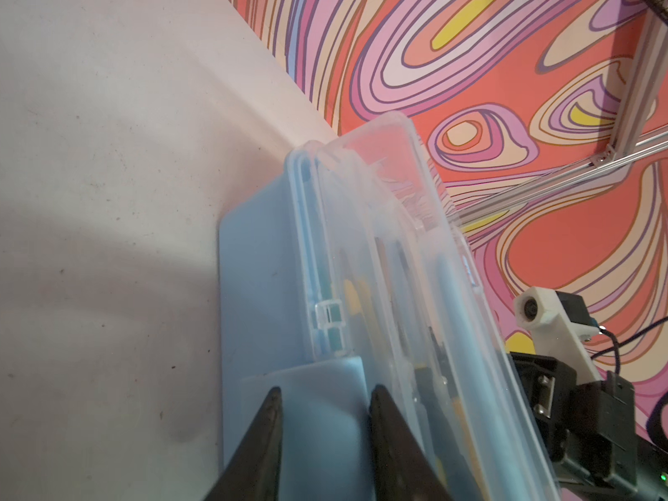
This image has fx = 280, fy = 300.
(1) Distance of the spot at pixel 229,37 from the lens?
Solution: Around 10.7 inches
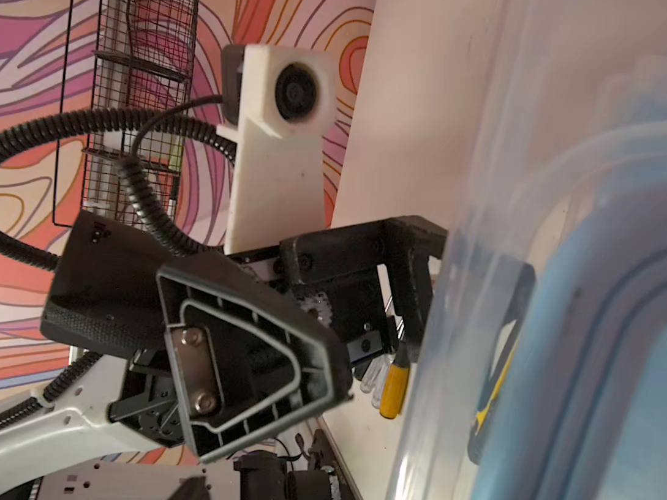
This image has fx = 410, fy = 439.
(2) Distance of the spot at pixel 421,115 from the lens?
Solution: Around 19.6 inches
